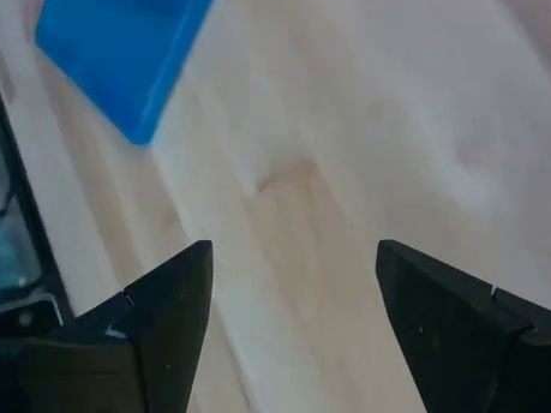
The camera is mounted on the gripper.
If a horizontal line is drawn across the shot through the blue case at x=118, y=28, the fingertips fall below it.
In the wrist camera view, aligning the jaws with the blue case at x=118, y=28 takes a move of 10.0 centimetres left and 6.8 centimetres up.
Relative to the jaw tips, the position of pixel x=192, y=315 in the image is lower.
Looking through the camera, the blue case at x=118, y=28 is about 23.3 centimetres away.
